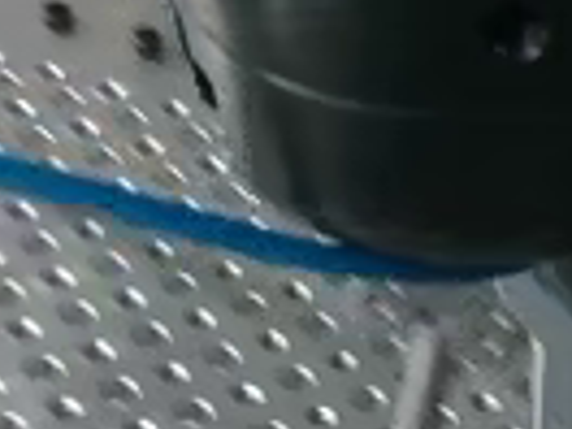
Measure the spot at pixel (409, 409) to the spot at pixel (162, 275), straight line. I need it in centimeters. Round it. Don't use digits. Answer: Fourteen centimetres.
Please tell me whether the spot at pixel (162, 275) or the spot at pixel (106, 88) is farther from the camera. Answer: The spot at pixel (106, 88).
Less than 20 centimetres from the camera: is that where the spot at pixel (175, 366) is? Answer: No.
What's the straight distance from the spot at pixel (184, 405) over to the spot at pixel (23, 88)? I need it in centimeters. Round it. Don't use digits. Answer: Thirteen centimetres.
